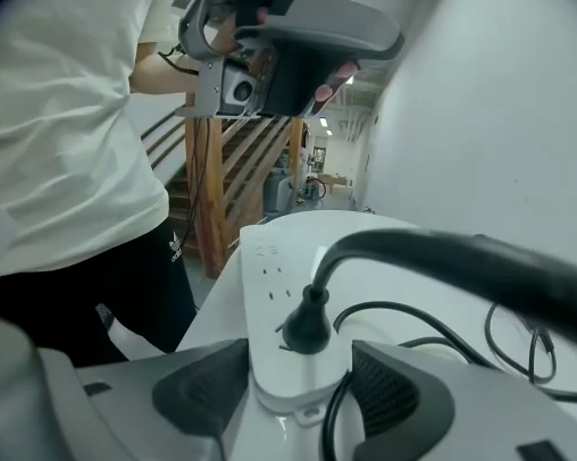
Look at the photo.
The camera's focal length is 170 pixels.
Find out if the white power strip @ [282, 291] is farther than 6 cm from the camera
Answer yes or no.
yes
how far pixel [223, 369] from the white power strip @ [282, 291]
Measure in cm. Just the number.
6
Distance from pixel [381, 288] to pixel [427, 283]? Measure in cm. Just the number.
8
